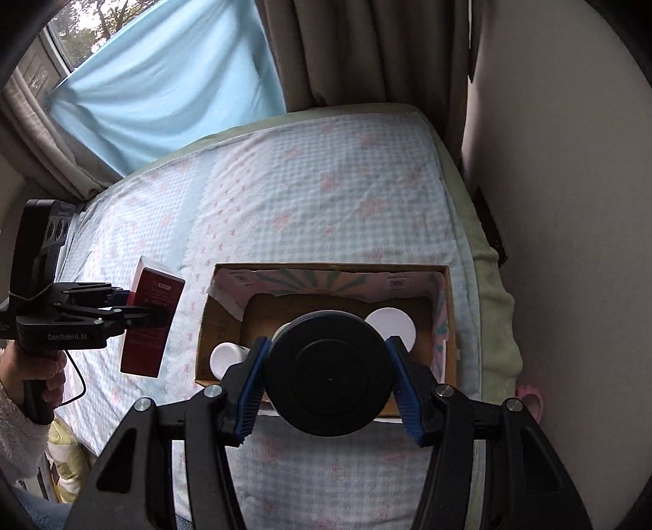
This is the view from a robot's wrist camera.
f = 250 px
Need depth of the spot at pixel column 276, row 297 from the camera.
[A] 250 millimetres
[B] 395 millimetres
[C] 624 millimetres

[B]

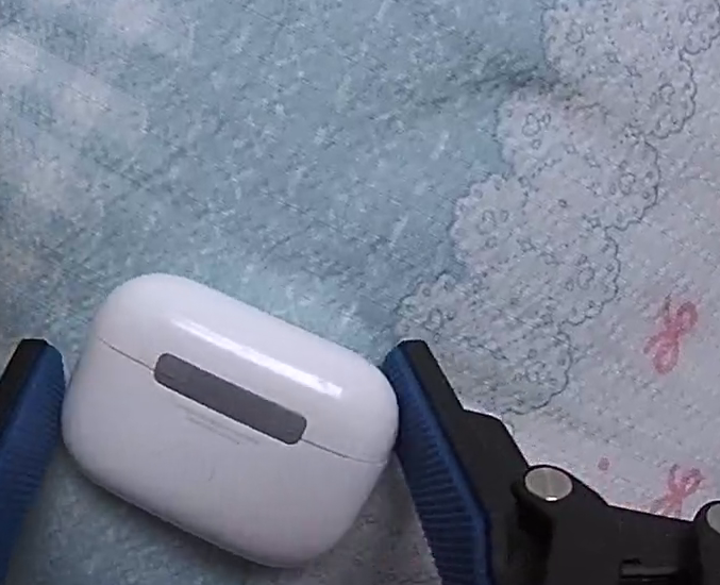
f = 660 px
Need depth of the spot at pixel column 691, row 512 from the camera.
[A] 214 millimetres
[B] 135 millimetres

[B]

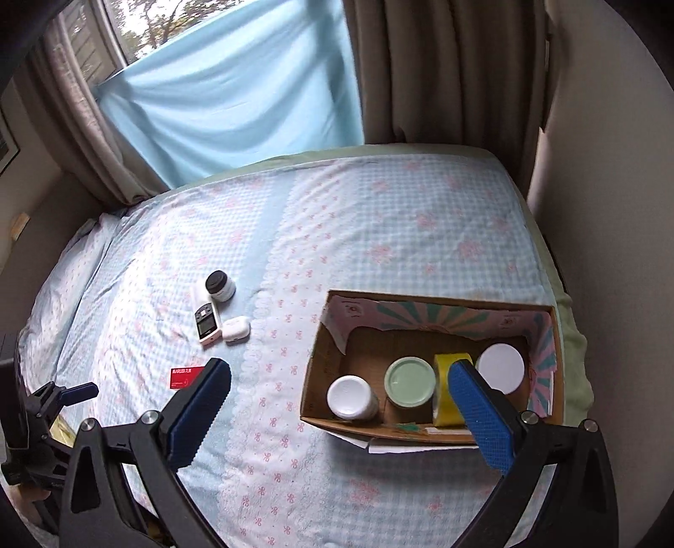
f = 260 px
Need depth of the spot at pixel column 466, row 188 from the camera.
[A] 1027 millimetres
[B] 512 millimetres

[B]

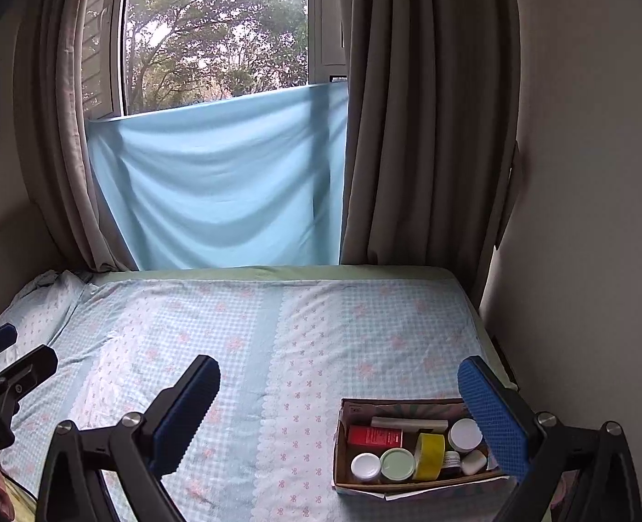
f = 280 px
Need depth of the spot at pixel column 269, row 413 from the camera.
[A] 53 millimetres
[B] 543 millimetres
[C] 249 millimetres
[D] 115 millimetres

[B]

